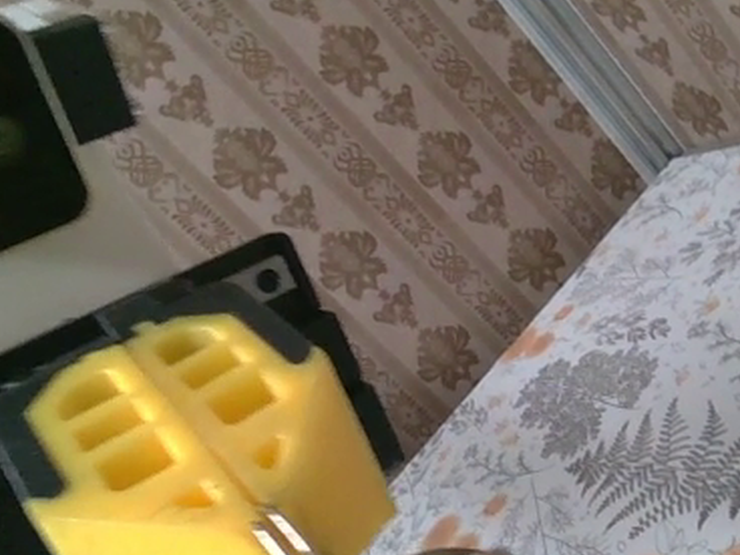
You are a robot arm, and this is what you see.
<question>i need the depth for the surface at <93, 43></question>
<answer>About 16.5 centimeters</answer>
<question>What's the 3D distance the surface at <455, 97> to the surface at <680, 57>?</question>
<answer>About 22.3 centimeters</answer>
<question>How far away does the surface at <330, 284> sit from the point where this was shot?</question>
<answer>About 78.1 centimeters</answer>
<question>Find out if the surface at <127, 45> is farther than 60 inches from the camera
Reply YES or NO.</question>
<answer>NO</answer>
